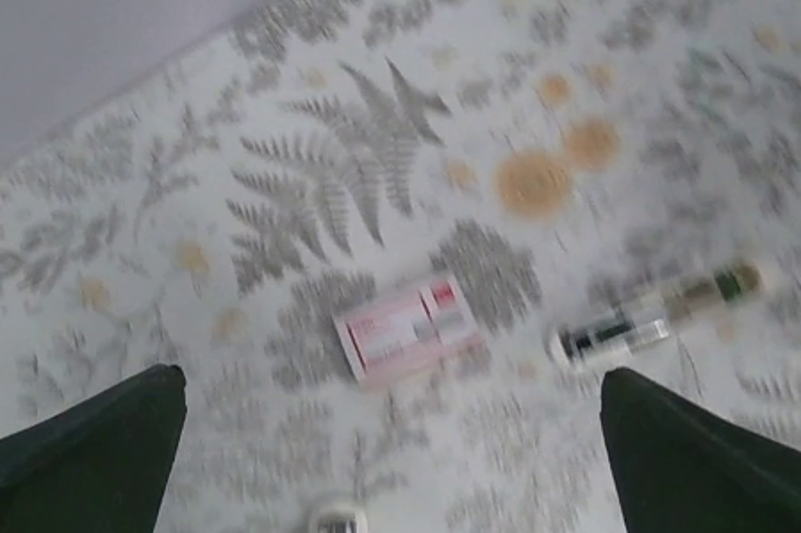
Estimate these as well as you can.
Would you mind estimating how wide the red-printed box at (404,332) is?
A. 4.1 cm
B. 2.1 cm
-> A
